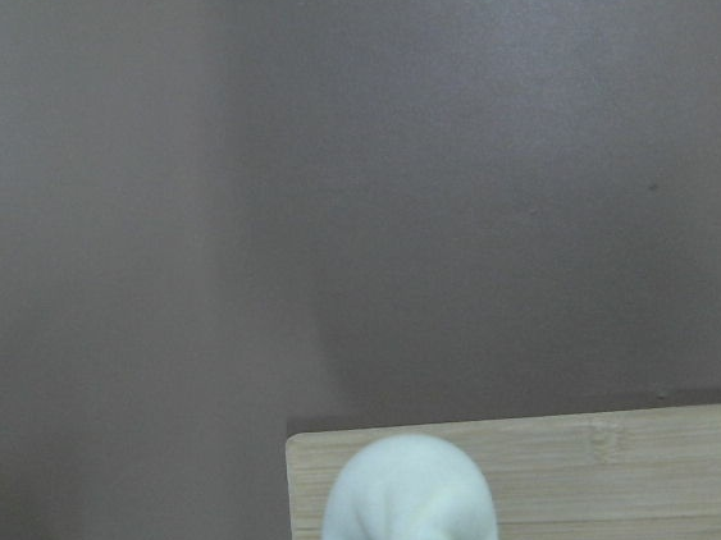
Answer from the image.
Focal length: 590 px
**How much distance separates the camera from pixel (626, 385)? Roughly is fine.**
11 inches

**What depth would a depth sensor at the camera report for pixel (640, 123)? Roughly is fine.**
11 inches

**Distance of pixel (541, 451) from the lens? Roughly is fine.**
10 inches

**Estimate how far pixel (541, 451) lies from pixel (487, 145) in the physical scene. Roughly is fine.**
6 inches

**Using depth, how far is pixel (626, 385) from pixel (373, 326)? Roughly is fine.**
5 inches

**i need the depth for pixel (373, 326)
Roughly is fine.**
12 inches

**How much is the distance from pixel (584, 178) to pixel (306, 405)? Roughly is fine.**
7 inches

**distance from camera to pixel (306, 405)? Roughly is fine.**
12 inches

